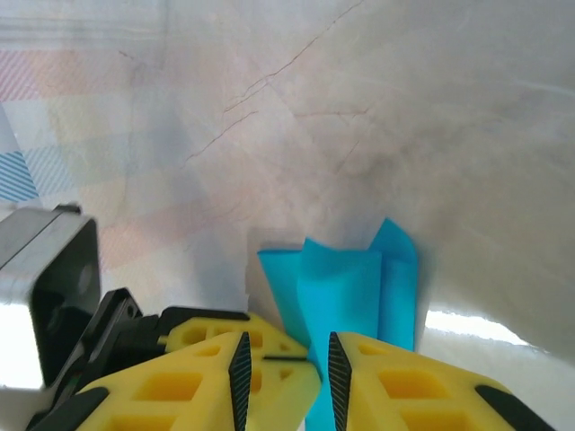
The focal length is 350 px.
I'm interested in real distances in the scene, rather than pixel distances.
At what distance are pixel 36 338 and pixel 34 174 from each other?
57.3 centimetres

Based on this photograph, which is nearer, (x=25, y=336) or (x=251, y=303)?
(x=25, y=336)

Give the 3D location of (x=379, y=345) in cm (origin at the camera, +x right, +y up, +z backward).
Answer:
(2.2, -2.9, -7.9)

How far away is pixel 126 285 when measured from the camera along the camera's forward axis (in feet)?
1.155

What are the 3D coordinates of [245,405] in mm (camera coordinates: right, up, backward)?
(-10, -49, -91)

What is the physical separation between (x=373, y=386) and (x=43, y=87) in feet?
1.325

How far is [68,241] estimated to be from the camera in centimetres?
10.8

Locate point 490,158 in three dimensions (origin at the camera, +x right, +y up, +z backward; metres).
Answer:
(0.046, 0.013, -0.077)

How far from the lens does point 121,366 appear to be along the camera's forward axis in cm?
14.2

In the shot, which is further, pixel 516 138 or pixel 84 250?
pixel 84 250

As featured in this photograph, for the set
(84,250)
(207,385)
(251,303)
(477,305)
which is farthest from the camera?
(251,303)

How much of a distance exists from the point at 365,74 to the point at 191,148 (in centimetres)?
10.2

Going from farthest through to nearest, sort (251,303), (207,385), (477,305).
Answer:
(251,303), (477,305), (207,385)

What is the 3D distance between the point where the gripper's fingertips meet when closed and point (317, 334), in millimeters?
30

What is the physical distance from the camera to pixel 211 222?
0.590 feet

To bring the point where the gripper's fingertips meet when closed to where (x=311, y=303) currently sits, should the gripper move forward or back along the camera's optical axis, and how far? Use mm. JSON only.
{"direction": "forward", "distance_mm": 22}

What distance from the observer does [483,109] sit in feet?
0.247

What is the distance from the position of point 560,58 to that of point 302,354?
5.01 inches

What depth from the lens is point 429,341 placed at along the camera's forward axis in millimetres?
105

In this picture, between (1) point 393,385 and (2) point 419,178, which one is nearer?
(1) point 393,385

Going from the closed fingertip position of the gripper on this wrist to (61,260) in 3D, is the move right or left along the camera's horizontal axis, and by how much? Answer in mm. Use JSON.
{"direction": "left", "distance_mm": 68}

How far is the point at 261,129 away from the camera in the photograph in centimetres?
12.9

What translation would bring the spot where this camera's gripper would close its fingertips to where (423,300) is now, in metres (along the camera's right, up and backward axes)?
(0.039, 0.011, -0.009)

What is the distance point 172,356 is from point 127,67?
0.569 ft

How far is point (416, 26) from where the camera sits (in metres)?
0.080

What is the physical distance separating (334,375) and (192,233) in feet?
0.446

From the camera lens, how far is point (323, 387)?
14.7 centimetres
